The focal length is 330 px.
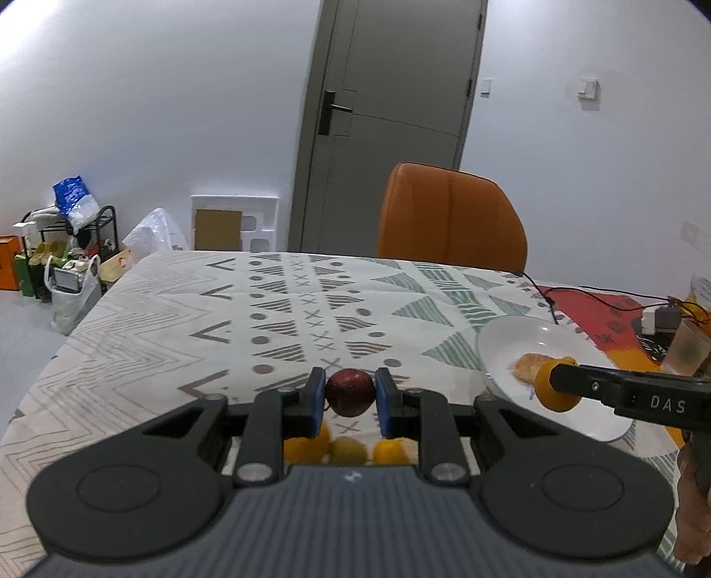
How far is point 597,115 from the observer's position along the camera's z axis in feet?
2.541

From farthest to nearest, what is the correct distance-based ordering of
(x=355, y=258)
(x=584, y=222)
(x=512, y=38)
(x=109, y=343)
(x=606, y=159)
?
(x=512, y=38) → (x=584, y=222) → (x=606, y=159) → (x=355, y=258) → (x=109, y=343)

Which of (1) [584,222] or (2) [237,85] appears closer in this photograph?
(1) [584,222]

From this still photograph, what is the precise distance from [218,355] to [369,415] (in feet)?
0.484

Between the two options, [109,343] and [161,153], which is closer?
[109,343]

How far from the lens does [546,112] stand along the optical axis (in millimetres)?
1021

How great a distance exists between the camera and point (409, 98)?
4.846 ft

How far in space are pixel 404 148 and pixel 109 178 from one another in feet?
5.249

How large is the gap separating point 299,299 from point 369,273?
5.54 inches

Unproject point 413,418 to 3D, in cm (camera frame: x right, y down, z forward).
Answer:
(1.9, 3.8, 9.8)

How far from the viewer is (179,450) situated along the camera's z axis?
0.061 m

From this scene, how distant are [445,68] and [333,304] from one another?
1678 mm

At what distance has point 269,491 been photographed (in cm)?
5.3

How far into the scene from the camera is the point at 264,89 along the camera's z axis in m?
1.326

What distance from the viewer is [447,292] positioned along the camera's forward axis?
48.0 centimetres

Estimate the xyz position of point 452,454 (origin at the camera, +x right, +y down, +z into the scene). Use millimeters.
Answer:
(22, 35, 66)

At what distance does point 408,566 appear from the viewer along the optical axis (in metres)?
0.036

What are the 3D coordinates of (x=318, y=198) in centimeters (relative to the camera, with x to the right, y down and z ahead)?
(-17.9, -50.8, 165.5)

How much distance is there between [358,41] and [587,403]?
5.639 feet

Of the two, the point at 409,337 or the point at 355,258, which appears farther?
the point at 355,258

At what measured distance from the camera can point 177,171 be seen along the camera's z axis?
142.0 centimetres

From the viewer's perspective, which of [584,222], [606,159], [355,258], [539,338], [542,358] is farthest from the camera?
[584,222]

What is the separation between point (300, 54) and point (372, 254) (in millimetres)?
1161
